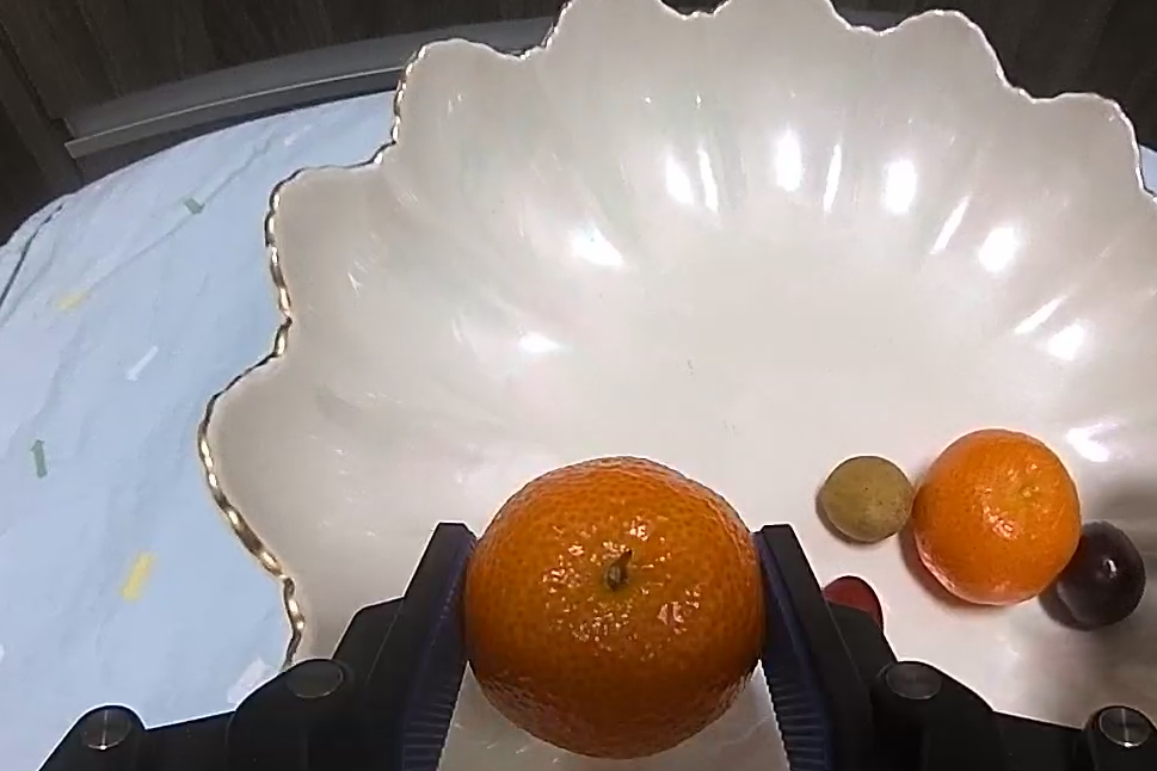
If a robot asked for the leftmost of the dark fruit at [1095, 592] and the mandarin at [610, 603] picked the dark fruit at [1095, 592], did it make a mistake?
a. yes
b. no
a
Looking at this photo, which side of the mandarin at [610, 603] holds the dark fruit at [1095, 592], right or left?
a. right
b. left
a
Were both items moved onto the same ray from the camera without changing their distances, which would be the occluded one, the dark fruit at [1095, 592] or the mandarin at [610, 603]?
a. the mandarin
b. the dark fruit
b
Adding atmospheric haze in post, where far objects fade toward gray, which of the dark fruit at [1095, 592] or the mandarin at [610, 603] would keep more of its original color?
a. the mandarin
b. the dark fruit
a
